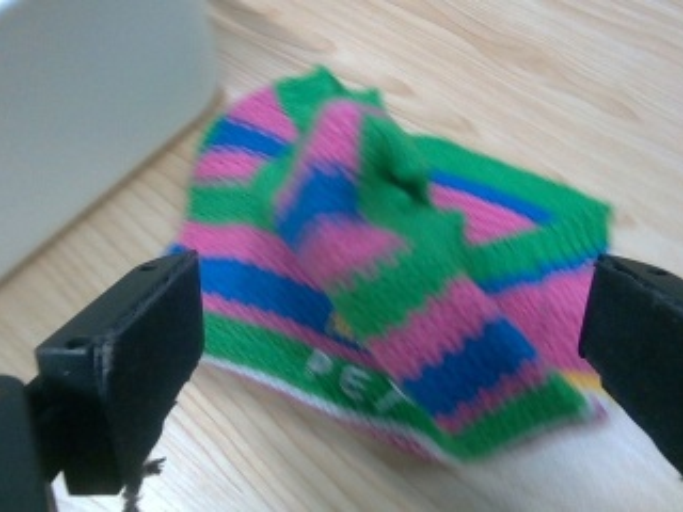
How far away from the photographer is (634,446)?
162 millimetres

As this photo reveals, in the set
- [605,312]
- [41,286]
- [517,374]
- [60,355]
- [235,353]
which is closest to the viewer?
[60,355]

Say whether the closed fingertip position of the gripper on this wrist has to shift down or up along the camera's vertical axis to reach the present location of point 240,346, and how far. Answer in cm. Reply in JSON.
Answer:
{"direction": "down", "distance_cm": 2.4}

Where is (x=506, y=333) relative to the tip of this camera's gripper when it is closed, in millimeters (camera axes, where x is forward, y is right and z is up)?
(10, 34, -14)

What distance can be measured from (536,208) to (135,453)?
0.602 feet

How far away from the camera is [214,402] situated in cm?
16.6

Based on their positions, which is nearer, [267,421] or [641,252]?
[267,421]

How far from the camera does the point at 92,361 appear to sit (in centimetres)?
6.1

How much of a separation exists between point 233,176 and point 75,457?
0.444 feet

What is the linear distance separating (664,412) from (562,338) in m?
0.10

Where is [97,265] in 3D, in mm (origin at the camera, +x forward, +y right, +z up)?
(189, -99, -4)

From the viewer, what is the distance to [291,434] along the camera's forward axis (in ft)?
0.53

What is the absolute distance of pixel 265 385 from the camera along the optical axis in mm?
169

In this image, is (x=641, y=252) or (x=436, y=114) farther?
(x=436, y=114)

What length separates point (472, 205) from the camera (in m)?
0.20

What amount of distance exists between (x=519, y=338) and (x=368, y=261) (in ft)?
0.15

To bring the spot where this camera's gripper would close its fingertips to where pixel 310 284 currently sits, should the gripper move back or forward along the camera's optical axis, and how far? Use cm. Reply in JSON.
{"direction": "forward", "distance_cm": 5.0}

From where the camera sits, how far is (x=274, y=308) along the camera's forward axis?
0.16 metres

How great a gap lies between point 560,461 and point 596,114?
0.547 ft

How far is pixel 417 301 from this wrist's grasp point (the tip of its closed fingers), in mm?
19

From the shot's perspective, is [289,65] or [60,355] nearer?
[60,355]

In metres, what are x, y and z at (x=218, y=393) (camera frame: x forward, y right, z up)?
(0.168, -0.044, -0.050)

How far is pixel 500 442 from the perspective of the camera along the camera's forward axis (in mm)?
129

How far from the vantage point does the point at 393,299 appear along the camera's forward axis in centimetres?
12.8

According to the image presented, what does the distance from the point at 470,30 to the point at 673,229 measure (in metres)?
0.14

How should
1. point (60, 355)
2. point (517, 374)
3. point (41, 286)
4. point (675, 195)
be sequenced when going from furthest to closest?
1. point (675, 195)
2. point (41, 286)
3. point (517, 374)
4. point (60, 355)

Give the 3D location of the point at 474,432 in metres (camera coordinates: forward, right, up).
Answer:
(0.128, 0.037, -0.049)
